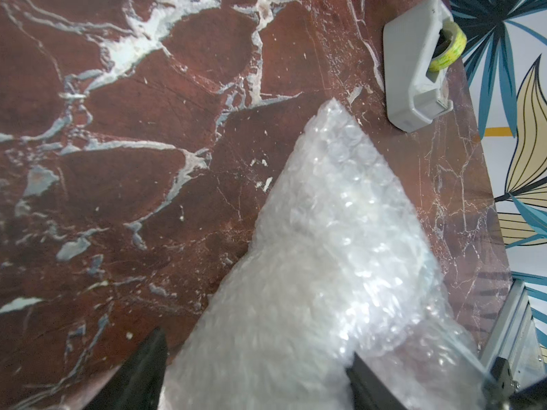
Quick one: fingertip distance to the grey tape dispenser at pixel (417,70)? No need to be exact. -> approx. 293 mm
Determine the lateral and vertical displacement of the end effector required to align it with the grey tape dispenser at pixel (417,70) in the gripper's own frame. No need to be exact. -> right 183 mm and up 96 mm
